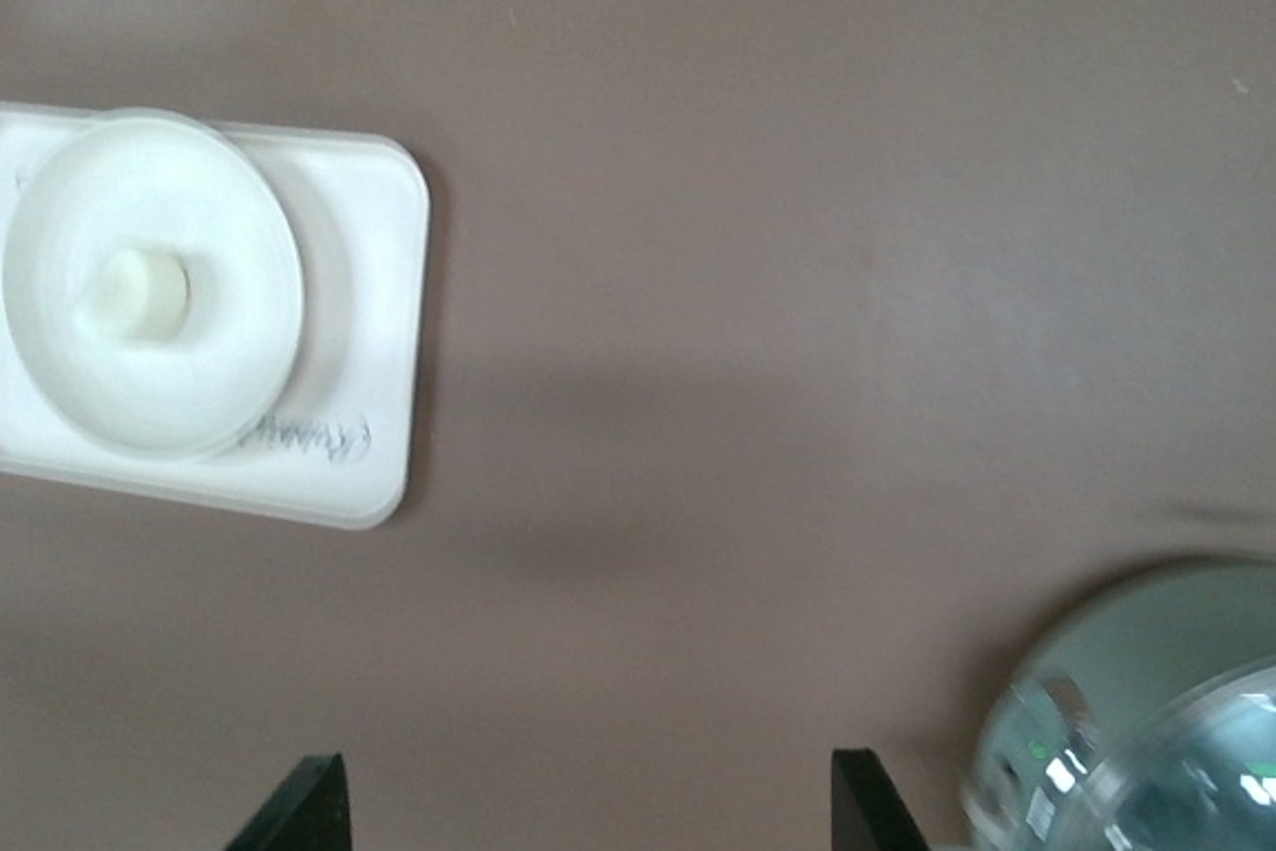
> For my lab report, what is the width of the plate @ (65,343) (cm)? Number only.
19.0
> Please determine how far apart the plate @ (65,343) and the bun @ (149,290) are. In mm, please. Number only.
101
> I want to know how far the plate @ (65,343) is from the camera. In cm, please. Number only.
52.8
